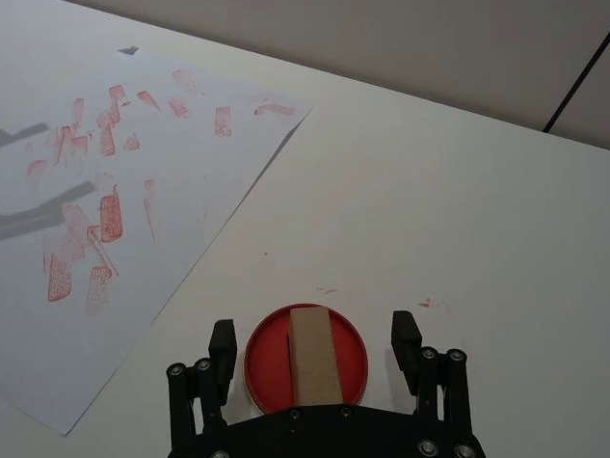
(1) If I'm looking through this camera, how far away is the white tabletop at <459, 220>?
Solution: The camera is 0.284 meters from the white tabletop at <459, 220>.
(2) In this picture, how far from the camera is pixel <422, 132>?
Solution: Looks like 0.333 meters.
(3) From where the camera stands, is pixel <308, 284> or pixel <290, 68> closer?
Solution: Pretty sure it's pixel <308, 284>.
